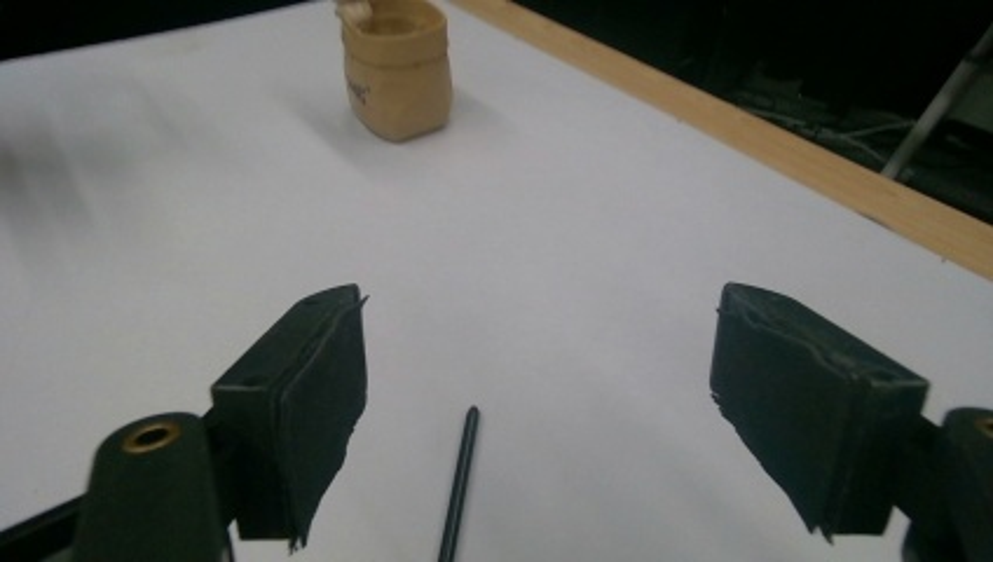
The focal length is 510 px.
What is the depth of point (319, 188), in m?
0.334
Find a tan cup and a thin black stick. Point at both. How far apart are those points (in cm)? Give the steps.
Tan cup: pixel (399, 73), depth ≈ 33.7 cm
Thin black stick: pixel (450, 539), depth ≈ 19.0 cm
Difference in the image plane ≈ 23.9 cm
Depth difference = 33.7 − 19.0 = 14.7 cm
Straight-line distance = √(difference in the image plane² + depth difference²) = √(23.9² + 14.7²) = 28.1 cm
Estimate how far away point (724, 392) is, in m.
0.089
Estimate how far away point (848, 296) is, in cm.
28.7
